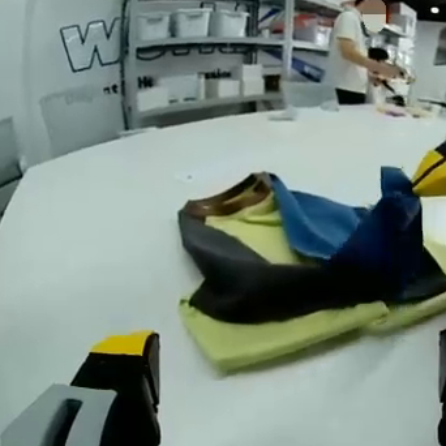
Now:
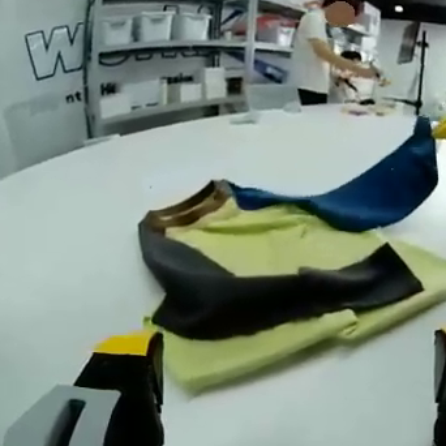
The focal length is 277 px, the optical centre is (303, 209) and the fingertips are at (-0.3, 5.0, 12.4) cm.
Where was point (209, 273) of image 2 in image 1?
[246, 260]
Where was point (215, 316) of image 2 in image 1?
[250, 301]
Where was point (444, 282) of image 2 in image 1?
out of view
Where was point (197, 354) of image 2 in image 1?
[230, 336]
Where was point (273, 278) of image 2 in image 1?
[307, 268]
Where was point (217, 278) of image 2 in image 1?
[253, 265]
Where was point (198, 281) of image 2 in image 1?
[236, 267]
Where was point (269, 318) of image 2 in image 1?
[301, 306]
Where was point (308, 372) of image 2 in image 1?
[336, 360]
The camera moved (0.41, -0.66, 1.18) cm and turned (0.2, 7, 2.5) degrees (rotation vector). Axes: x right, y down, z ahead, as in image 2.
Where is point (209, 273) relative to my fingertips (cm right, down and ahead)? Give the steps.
Match in image 1: (246, 260)
Lens distortion: small
With the camera's turn undone = (246, 260) rotated by (-0.2, -7, -2.5) degrees = (212, 266)
Shift in y = 266 - 273 = -7 px, too small to triangulate
Depth by eye ~ 25.8 cm
Right of the camera ~ -9.3 cm
Down from the camera ~ 6.3 cm
Offset = (right, down, depth) - fingertips = (-9.3, 6.3, 25.8) - (-0.3, 5.0, 12.4) = (-9.0, 1.3, 13.4) cm
Between the fingers? no
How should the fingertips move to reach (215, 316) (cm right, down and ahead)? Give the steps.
Match in image 1: (250, 301)
Lens distortion: too large to triangulate
Depth by eye ~ 22.5 cm
Right of the camera ~ -7.8 cm
Down from the camera ~ 9.5 cm
Offset = (right, down, depth) - fingertips = (-7.8, 9.5, 22.5) - (-0.3, 5.0, 12.4) = (-7.5, 4.5, 10.1) cm
Between the fingers? no
